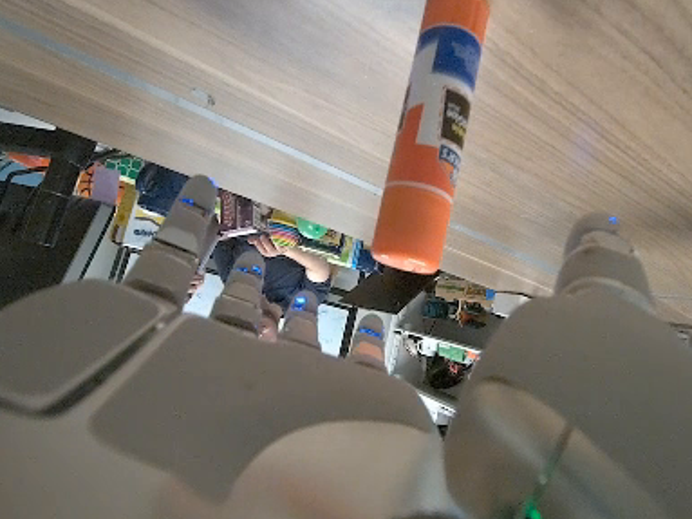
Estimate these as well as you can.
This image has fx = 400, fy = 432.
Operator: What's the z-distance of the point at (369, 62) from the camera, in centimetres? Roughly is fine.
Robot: 22
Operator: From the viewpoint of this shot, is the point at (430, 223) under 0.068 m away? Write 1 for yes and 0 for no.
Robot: 0
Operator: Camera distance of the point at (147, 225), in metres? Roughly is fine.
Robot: 0.96
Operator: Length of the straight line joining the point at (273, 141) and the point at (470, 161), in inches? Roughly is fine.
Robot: 7
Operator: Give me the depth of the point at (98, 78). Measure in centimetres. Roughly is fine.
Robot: 36
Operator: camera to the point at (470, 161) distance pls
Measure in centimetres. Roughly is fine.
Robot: 30
